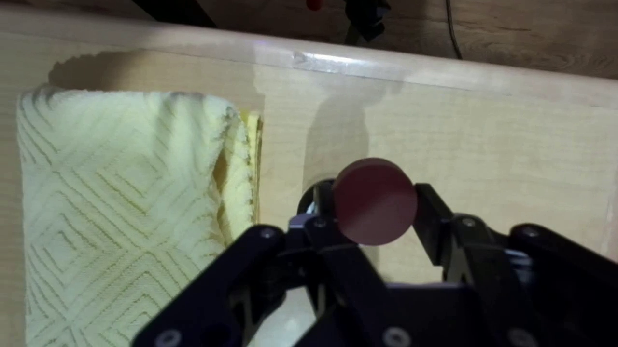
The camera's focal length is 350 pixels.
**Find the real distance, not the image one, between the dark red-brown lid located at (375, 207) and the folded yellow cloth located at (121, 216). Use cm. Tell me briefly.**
Estimated: 17.3 centimeters.

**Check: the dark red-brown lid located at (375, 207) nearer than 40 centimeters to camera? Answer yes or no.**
Yes

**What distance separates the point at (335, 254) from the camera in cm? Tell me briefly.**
I'd estimate 10.0 centimeters.

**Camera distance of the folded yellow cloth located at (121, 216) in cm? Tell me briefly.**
Approximately 23.5 centimeters.

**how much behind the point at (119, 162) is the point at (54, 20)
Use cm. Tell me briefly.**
The point at (54, 20) sits 4.3 centimeters further back.

